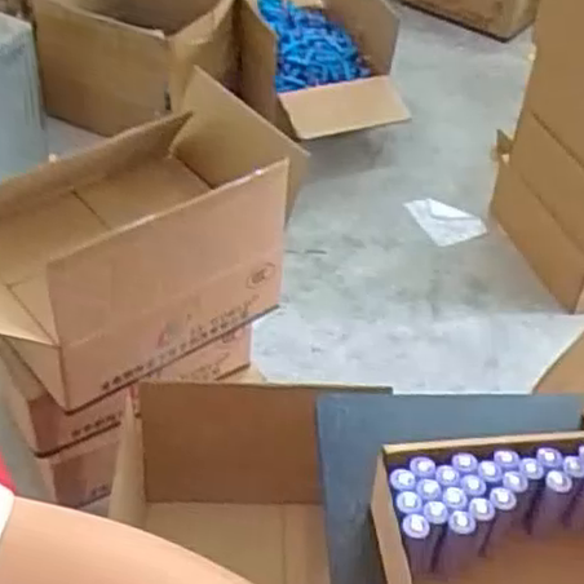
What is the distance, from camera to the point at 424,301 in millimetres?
1629

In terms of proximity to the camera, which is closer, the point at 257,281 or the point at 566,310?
the point at 257,281

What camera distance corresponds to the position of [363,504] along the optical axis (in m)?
0.527

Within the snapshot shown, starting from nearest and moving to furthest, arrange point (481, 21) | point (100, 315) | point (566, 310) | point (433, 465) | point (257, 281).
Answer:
point (433, 465), point (100, 315), point (257, 281), point (566, 310), point (481, 21)

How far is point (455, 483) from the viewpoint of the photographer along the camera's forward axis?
486 mm

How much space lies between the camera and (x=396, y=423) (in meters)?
0.555

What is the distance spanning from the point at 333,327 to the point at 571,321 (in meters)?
0.417

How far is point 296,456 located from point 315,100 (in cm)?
90.4

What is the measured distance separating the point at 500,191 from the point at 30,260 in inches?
39.68

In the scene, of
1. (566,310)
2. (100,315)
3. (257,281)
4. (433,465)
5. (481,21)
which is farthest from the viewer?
(481,21)

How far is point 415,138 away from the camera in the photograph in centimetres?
194.0

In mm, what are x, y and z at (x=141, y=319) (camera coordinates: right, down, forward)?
(-180, 33, 1064)

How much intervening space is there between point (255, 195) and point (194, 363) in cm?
31.3

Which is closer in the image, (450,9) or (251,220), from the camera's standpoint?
(251,220)

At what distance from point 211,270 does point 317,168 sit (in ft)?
3.026

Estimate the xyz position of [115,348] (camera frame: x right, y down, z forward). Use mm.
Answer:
(-212, 68, 1073)

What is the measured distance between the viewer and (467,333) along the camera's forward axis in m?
1.553

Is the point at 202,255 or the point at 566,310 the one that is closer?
the point at 202,255

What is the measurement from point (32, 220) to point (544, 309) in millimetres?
917

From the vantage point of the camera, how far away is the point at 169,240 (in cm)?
103.4

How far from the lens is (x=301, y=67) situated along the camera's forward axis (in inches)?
74.50

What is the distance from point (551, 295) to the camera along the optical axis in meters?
1.646

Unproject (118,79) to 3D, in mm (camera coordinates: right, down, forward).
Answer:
(-346, -423, 1776)
